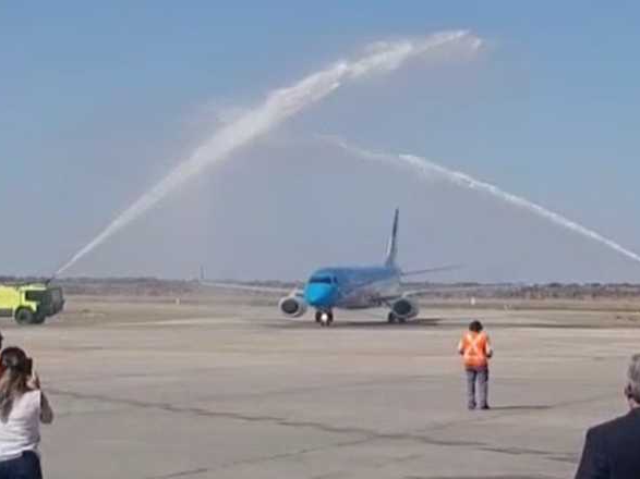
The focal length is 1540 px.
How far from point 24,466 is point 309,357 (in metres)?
31.5

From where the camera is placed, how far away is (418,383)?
97.6 feet

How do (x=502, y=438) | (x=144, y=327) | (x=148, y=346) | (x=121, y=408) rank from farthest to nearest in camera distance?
(x=144, y=327) > (x=148, y=346) > (x=121, y=408) > (x=502, y=438)

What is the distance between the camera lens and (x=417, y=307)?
76.7 metres

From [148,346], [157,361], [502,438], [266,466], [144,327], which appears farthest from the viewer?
[144,327]

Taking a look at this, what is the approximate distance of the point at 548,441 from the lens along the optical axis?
18875 mm

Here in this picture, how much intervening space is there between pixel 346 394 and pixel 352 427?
615cm

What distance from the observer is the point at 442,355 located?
41860 mm

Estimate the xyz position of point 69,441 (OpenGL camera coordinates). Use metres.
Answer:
(-2.99, -2.41, -18.52)

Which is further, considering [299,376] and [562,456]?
[299,376]

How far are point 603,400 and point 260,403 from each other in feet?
19.0

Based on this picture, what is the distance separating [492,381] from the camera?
30827 mm

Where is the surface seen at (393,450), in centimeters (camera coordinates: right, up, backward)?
(84, -243, -1771)

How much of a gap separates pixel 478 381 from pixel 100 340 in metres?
28.3

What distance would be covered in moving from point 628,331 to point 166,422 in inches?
1800

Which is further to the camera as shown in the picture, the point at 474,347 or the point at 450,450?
the point at 474,347

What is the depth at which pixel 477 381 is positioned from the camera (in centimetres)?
2533

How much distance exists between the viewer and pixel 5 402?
28.8 feet

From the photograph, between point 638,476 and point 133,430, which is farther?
point 133,430

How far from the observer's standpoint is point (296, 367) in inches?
1389

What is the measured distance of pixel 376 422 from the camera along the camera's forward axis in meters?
21.1

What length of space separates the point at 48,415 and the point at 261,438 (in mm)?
10203

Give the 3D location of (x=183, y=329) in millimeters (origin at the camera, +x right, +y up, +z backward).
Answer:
(-5562, -3676, -63195)
